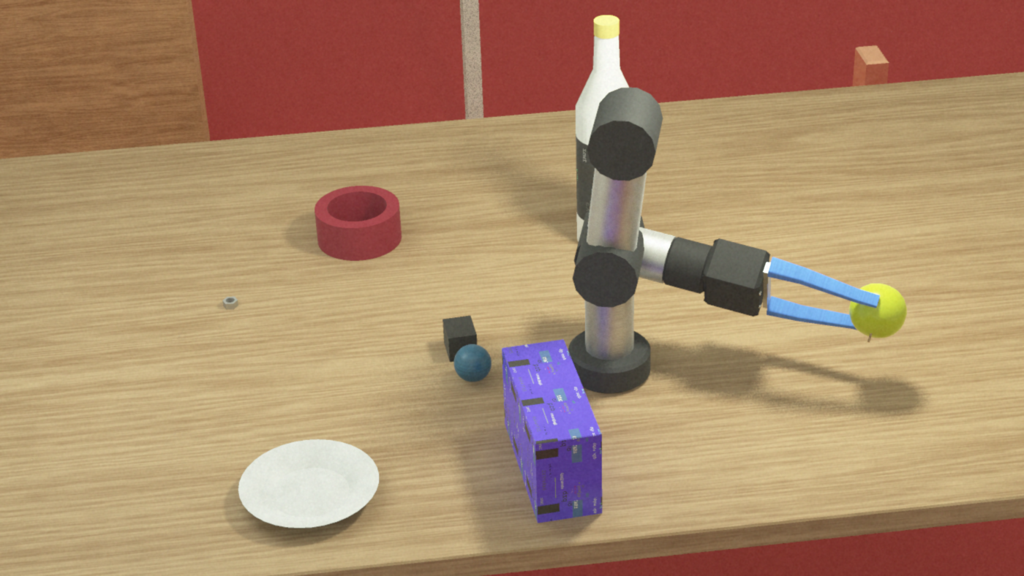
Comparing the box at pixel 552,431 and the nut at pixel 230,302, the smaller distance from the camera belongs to the box.
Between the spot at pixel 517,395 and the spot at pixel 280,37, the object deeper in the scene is the spot at pixel 280,37.
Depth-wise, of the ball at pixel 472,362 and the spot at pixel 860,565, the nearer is the ball at pixel 472,362.
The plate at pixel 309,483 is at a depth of 1.91 m.
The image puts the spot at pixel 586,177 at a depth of 2.24 m.
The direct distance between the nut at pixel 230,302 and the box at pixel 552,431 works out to 0.56 m.
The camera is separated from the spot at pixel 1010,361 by 2.07 m.
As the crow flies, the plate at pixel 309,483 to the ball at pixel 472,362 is 0.24 m.
